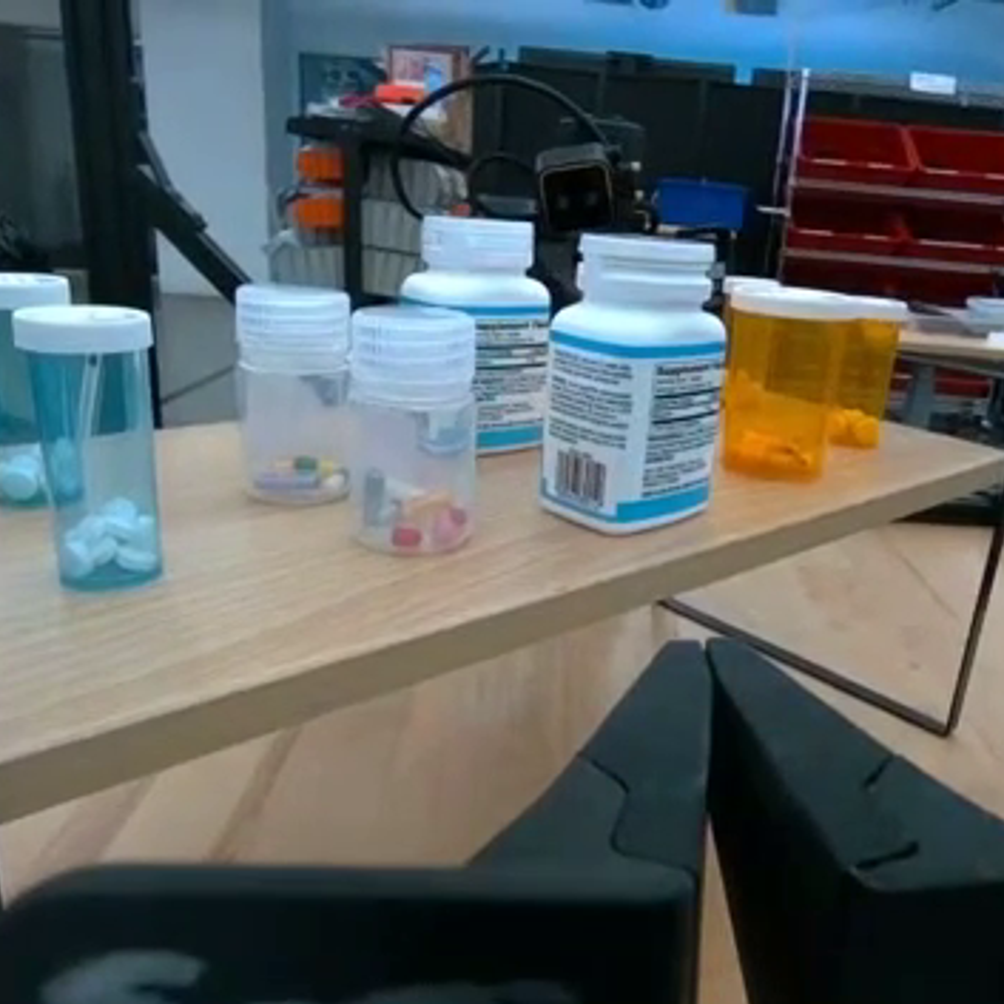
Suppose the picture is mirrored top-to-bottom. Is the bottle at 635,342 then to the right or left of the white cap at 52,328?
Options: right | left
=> right
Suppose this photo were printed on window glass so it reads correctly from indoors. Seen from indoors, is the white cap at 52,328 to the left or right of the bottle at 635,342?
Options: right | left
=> left
